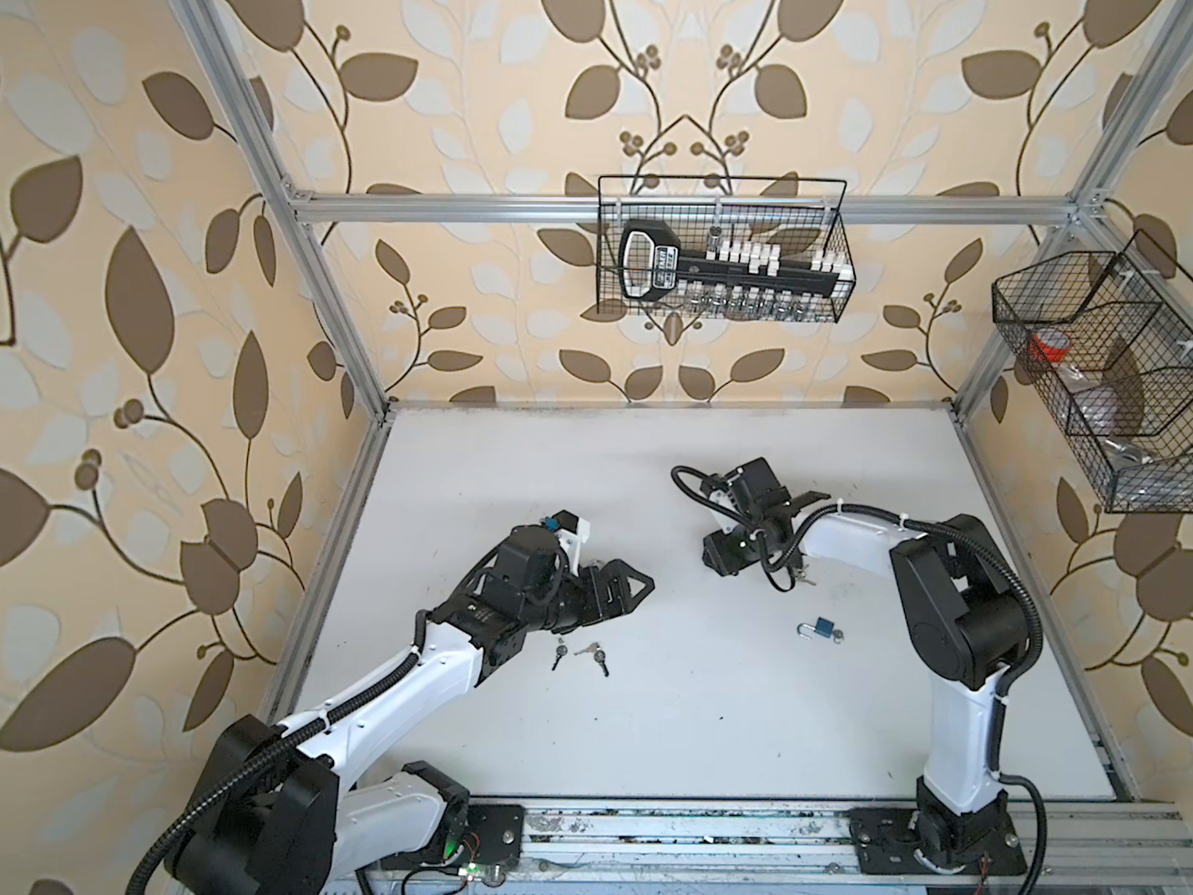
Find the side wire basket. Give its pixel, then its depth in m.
(1167, 408), 0.743 m
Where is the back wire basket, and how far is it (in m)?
(716, 249), 0.834 m
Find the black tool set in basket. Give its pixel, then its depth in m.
(653, 263), 0.860 m
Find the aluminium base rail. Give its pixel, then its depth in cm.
(587, 860), 74.3 cm
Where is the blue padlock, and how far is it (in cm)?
(820, 629), 92.7 cm
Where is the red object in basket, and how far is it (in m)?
(1050, 344), 0.900 m
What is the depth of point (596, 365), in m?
1.185
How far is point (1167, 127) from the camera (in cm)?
80.3
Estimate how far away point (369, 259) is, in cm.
102.7
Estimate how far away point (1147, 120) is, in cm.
81.7
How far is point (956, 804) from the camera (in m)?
0.630
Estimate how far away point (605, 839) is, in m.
0.763
